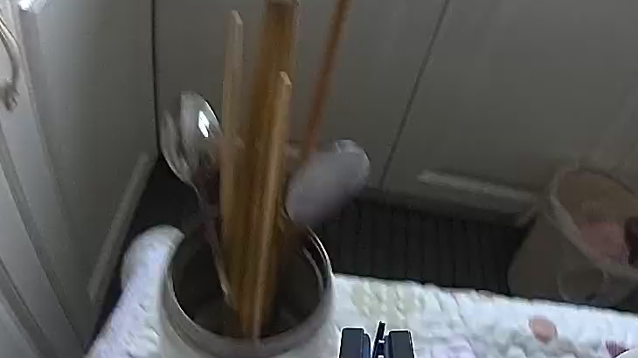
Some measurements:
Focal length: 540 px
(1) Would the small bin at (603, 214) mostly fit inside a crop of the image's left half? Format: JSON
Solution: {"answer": "no"}
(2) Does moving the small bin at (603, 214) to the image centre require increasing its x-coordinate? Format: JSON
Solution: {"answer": "no"}
